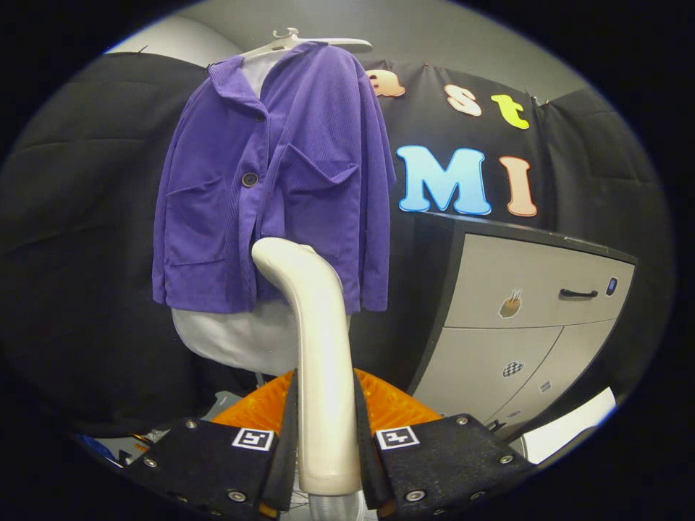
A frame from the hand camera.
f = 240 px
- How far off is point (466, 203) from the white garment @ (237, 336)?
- 86.1 centimeters
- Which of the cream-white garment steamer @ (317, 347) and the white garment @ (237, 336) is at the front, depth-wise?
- the cream-white garment steamer
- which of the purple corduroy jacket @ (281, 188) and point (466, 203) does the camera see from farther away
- point (466, 203)
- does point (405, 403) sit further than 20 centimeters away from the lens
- no
